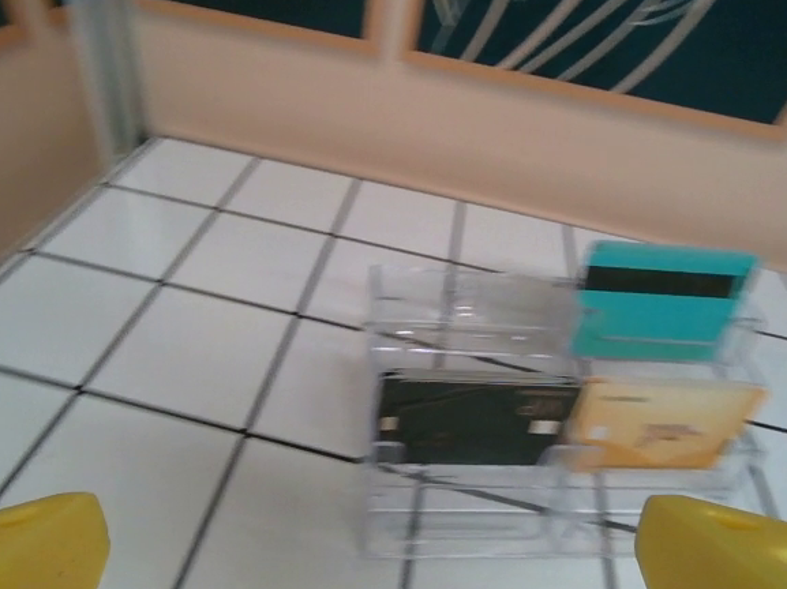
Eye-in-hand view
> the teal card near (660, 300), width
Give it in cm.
5.6 cm
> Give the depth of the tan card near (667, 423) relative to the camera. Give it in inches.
10.0 in
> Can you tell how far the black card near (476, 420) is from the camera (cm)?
24.8 cm
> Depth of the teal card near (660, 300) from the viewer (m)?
0.265 m
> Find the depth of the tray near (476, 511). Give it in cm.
27.7 cm
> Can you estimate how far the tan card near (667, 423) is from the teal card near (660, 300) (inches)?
2.3 in
